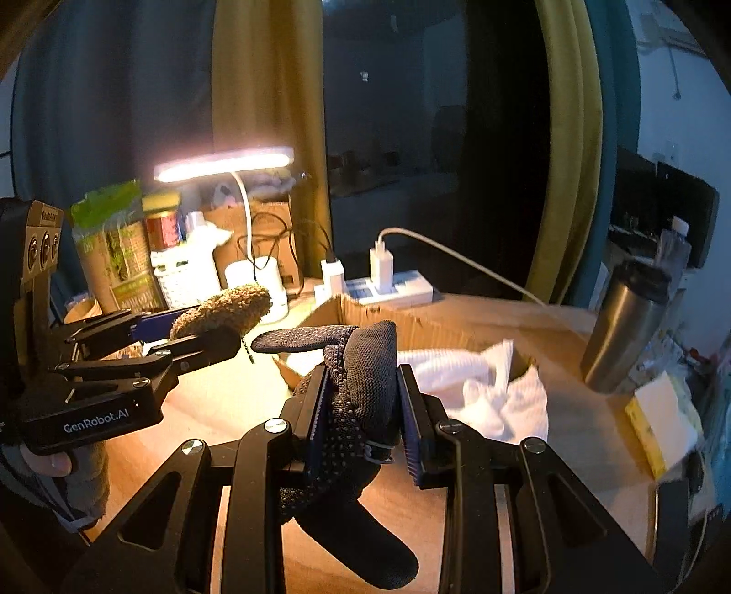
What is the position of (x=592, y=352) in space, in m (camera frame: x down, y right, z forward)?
(0.069, 0.300, 0.268)

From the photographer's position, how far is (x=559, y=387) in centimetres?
28.4

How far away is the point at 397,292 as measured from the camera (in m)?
0.450

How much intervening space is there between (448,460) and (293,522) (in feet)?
0.685

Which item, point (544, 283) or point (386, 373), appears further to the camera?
point (544, 283)

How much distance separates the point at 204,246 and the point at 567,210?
0.917 meters

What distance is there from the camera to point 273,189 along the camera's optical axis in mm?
455

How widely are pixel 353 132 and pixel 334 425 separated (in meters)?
0.755

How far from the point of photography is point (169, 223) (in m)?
0.340

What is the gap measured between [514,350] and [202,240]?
448mm

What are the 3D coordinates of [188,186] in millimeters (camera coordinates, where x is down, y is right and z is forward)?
(-214, -329, 434)

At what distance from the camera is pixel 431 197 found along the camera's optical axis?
0.819 meters

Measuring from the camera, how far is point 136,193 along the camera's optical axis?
0.311 meters

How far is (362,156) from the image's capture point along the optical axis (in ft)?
2.322

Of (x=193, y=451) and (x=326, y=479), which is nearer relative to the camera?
(x=193, y=451)

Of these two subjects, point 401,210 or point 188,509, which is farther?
point 401,210

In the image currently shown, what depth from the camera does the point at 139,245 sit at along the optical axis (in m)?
0.334
